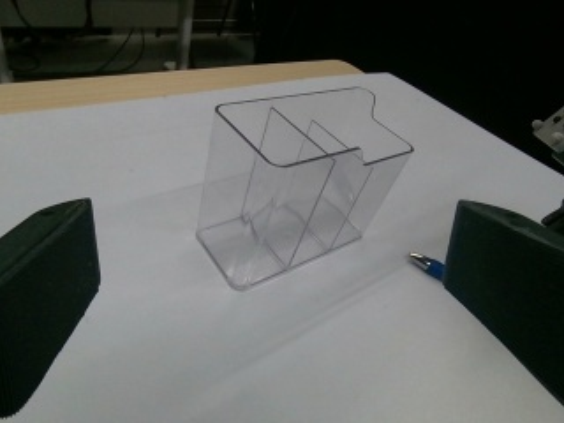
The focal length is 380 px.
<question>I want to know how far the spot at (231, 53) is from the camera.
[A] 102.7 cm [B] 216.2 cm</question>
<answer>[B]</answer>
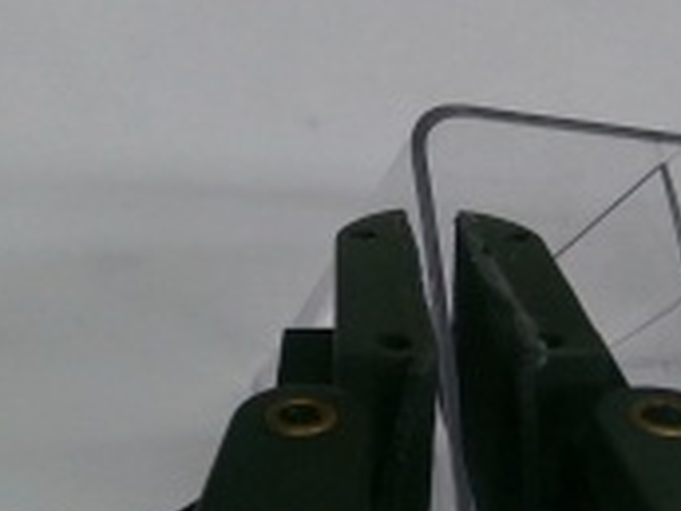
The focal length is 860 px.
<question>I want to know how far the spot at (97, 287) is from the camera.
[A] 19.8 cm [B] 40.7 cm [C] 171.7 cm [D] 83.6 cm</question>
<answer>[A]</answer>
